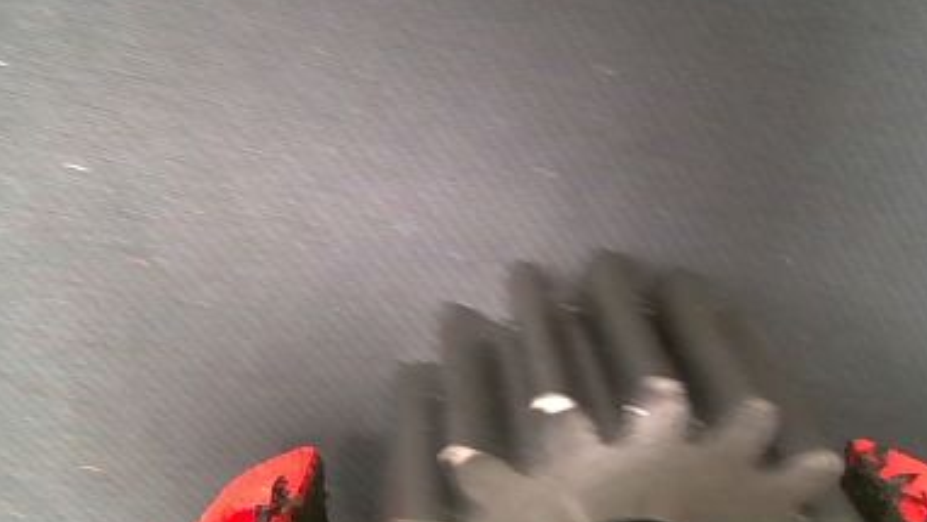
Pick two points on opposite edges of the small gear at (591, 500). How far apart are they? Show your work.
True span: about 4.0 cm
Opposite edges: (391, 500), (840, 500)
Span in the image = 840 - 391 = 449 px
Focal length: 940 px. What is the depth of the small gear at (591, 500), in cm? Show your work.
Depth = focal length * true span / span in the image = 940 * 4.0 / 449 = 8.4 cm
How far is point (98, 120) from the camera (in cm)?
8.7
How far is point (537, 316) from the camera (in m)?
0.091
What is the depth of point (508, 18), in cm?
8.8
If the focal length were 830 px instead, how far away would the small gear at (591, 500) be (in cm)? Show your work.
Depth = focal length * true span / span in the image = 830 * 4.0 / 449 = 7.4 cm
